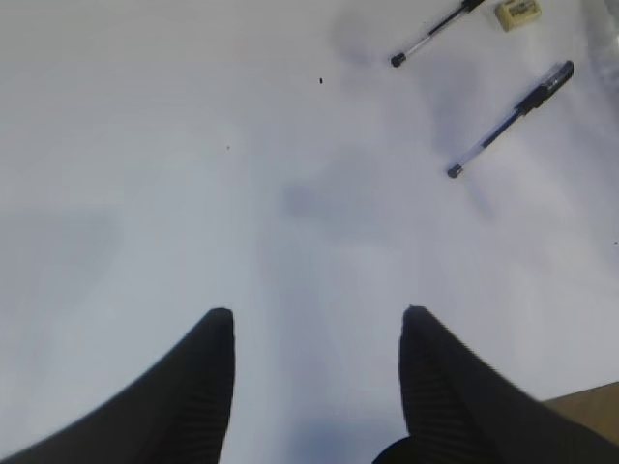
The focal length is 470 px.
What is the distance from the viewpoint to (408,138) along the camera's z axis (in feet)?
1.213

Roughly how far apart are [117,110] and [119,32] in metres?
0.059

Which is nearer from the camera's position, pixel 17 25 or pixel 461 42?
pixel 17 25

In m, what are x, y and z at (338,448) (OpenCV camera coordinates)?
(0.019, 0.156, 0.322)

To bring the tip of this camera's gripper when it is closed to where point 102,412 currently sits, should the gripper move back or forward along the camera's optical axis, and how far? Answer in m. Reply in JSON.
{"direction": "back", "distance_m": 0.046}

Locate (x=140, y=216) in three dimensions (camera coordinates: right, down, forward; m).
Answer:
(-0.115, 0.000, 0.323)

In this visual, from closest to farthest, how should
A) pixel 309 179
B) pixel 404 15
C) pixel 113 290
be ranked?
pixel 113 290, pixel 309 179, pixel 404 15

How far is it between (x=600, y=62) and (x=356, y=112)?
0.750 feet

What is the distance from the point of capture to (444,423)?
88mm

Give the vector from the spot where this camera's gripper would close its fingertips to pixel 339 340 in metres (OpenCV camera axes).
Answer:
(0.019, 0.056, 0.213)

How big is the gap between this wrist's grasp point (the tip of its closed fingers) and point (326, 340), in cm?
21.8

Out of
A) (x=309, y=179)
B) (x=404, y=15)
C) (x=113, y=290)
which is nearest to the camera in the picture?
(x=113, y=290)

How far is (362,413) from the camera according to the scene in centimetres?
32.8

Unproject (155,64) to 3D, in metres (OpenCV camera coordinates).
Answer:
(-0.111, -0.109, 0.343)

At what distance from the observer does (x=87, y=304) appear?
1.009ft

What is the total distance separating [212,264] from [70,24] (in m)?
0.196

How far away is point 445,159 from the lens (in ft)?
1.223

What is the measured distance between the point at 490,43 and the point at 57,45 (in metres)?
0.333

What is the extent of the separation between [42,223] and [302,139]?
184 mm

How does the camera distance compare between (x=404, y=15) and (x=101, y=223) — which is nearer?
(x=101, y=223)

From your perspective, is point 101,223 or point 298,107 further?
point 298,107

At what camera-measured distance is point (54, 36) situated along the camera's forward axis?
333 mm

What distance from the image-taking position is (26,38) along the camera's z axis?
0.329 metres

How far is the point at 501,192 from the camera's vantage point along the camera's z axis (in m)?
0.377

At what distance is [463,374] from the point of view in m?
0.086

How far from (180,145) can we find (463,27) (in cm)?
25.1

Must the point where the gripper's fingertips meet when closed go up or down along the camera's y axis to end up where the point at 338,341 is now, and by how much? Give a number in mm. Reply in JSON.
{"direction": "down", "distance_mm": 56}
